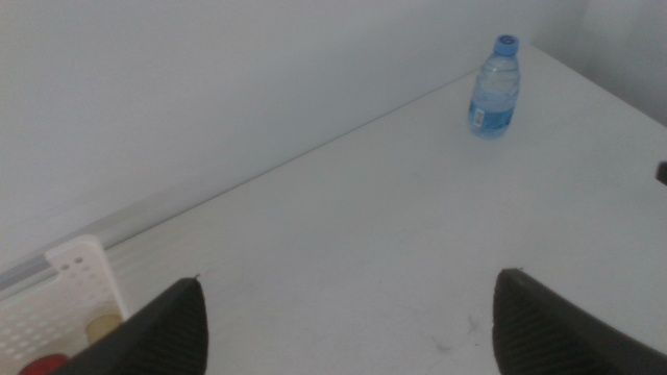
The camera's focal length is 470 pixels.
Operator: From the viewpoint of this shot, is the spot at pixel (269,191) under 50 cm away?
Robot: Nope.
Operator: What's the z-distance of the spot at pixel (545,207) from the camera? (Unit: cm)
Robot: 66.3 cm.
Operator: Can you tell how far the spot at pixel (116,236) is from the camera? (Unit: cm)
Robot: 67.5 cm.
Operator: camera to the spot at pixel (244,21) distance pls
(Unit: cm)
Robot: 55.6 cm.
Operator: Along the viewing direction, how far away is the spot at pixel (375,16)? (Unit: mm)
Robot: 657 mm.
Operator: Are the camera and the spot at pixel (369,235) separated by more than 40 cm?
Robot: Yep.
